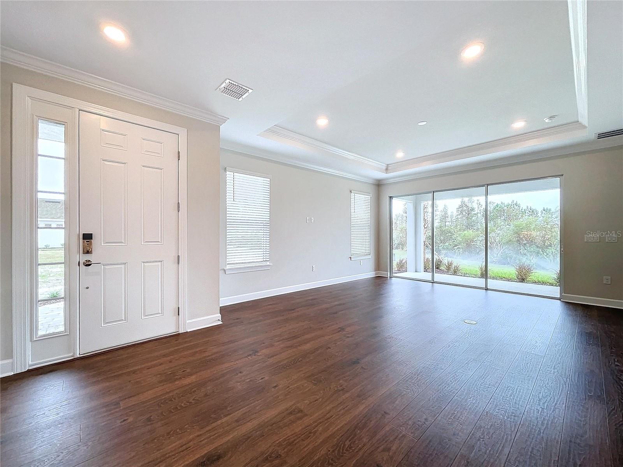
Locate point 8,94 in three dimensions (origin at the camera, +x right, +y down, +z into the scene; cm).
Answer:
(-275, -126, 231)

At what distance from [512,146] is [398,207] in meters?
3.17

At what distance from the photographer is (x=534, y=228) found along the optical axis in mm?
5332

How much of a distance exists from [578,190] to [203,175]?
6.58 m

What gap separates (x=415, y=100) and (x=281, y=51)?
1.97 meters

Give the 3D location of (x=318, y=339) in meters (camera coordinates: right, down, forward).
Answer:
(0.09, 1.28, 3.08)

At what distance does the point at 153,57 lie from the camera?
2.37 meters

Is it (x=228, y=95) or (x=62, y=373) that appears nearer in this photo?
(x=62, y=373)

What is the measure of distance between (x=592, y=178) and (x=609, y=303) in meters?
2.24

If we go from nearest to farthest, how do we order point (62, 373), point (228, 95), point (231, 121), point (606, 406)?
point (606, 406) < point (62, 373) < point (228, 95) < point (231, 121)

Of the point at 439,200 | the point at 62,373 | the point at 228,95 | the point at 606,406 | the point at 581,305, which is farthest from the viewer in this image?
the point at 439,200

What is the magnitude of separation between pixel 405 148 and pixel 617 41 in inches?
128

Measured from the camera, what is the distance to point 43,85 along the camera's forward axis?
8.14 feet

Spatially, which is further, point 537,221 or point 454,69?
point 537,221

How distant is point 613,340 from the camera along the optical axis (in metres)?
3.04

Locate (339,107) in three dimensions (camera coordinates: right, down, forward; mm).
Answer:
(392, -1772, 3590)

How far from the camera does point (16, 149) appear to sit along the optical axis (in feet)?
7.64

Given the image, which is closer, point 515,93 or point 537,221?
point 515,93

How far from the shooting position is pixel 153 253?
308 centimetres

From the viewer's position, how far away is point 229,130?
4035mm

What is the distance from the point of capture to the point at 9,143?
2316 mm

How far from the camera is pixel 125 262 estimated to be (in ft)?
9.51

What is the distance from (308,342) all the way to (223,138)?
358 cm
